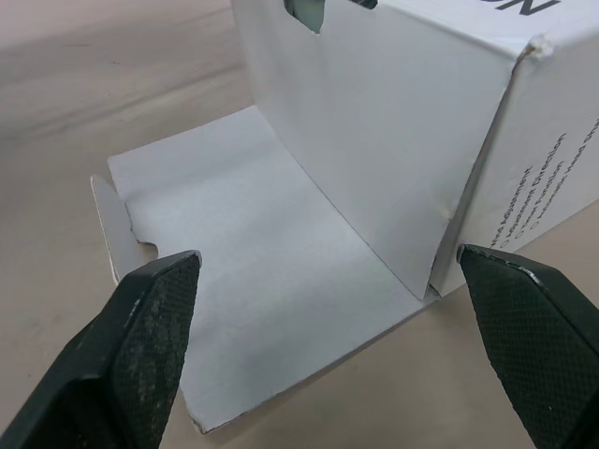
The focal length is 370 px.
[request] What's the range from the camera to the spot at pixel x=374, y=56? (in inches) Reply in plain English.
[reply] The range from the camera to the spot at pixel x=374, y=56 is 3.5 in.
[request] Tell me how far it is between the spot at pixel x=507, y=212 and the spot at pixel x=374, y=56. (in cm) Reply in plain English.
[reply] The segment joining the spot at pixel x=507, y=212 and the spot at pixel x=374, y=56 has a length of 5.5 cm.
